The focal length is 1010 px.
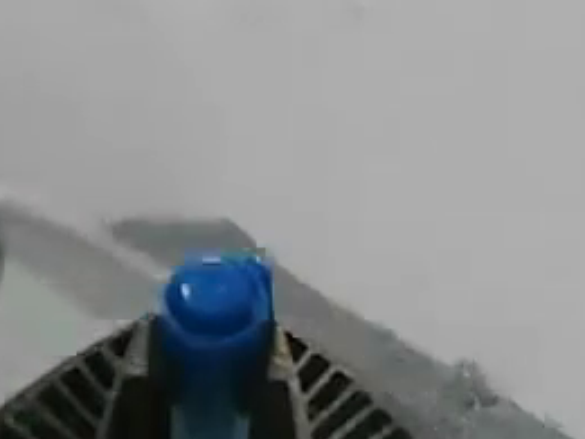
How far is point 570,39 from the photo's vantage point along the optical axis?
0.483 metres

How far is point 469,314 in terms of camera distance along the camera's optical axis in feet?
1.793

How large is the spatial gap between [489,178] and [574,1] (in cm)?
10.1

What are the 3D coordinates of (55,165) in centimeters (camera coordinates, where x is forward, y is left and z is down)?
(86.4, 20.3, -4.6)

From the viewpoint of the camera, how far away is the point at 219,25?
67.8 centimetres

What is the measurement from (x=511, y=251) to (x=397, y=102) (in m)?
0.108

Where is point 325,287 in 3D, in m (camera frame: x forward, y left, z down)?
(0.627, -0.020, 0.041)

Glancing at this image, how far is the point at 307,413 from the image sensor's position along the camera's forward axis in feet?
0.366

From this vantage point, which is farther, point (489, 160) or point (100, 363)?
point (489, 160)

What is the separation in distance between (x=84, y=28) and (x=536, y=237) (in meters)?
0.444

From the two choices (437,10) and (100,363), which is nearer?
(100,363)

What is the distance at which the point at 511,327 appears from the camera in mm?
526

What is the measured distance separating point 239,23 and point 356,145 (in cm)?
13.0

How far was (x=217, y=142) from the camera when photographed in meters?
0.696

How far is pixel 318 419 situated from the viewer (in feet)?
0.361

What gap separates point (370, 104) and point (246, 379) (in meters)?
0.474

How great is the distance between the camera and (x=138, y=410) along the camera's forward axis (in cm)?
11.7

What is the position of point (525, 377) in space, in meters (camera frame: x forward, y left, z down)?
(0.521, -0.117, 0.079)

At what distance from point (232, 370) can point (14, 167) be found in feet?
2.753

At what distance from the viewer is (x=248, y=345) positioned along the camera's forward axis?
0.386 ft
